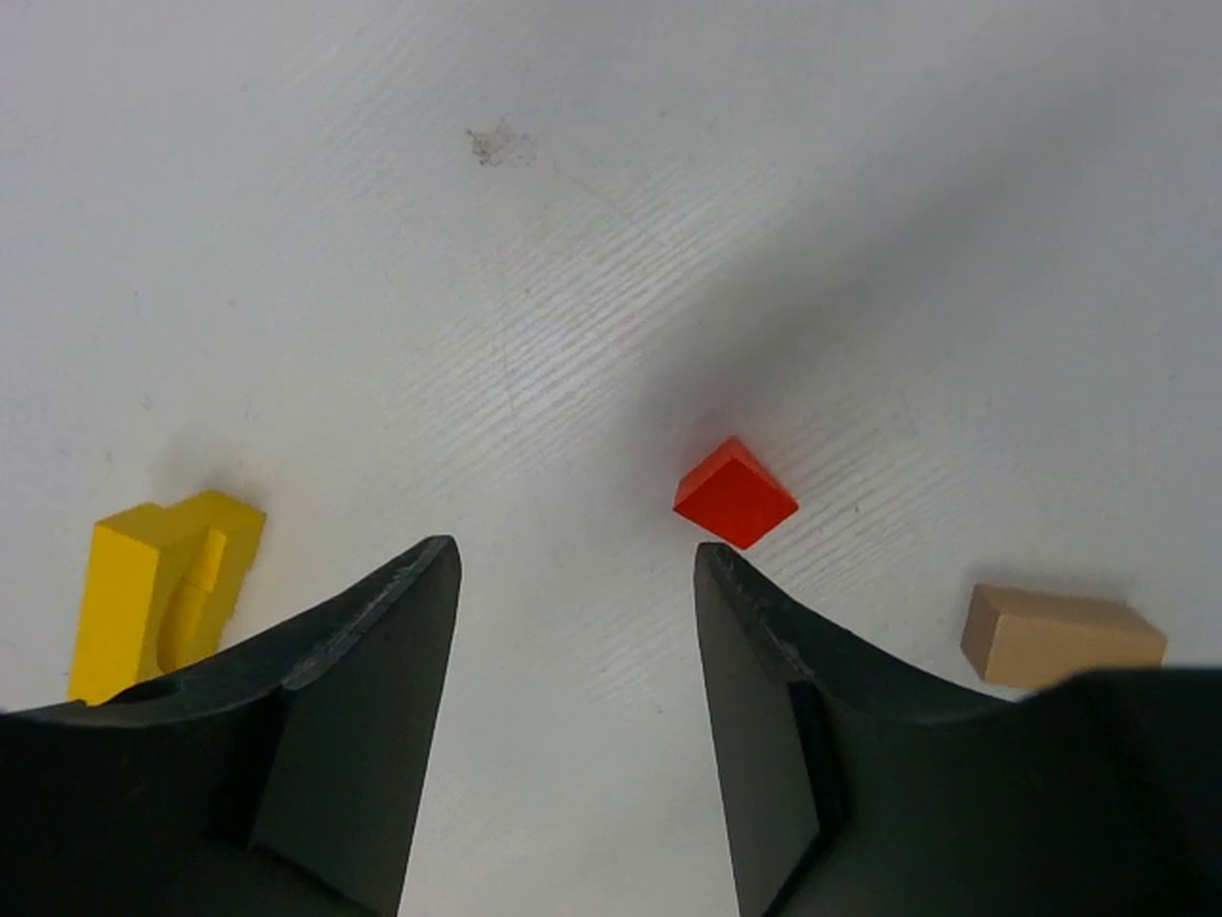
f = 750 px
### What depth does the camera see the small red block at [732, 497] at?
roughly 23.7 centimeters

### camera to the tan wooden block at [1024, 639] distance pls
roughly 23.0 centimeters

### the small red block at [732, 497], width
roughly 3.1 centimeters

